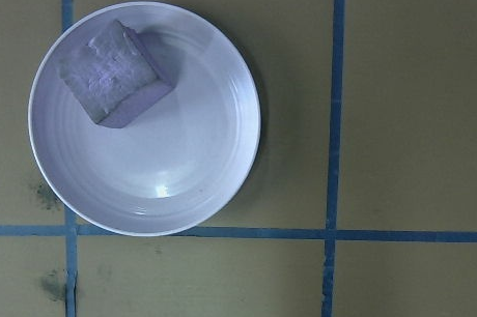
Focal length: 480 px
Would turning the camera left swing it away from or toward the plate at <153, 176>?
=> toward
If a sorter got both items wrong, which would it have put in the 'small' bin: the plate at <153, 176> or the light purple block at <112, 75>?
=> the plate
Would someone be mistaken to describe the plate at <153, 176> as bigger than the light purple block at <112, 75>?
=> no
